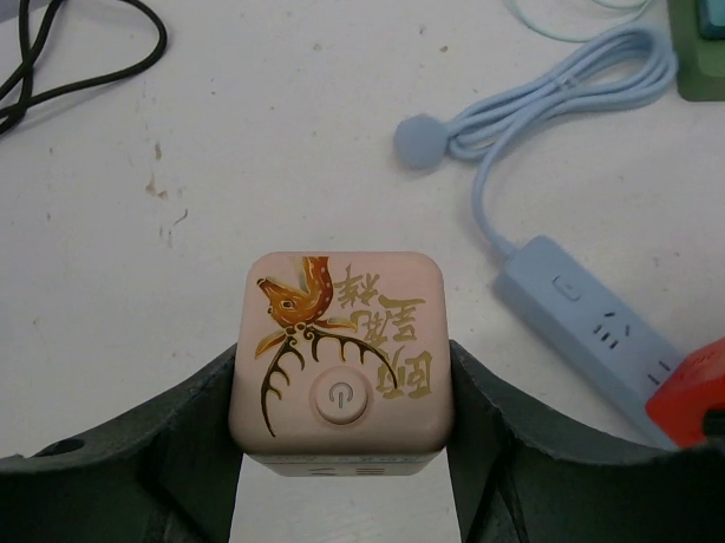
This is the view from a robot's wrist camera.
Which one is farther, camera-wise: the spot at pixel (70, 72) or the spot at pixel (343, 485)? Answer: spot at pixel (70, 72)
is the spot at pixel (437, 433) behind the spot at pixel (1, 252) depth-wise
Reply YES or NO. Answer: NO
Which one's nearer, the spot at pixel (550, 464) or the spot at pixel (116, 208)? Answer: spot at pixel (550, 464)
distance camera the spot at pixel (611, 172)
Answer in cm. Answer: 33.0
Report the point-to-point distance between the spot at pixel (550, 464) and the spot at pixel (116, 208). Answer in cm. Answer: 40.3
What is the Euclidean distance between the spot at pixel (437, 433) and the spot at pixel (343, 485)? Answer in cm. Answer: 22.7
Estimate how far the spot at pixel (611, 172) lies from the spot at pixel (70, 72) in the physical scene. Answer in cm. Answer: 47.4
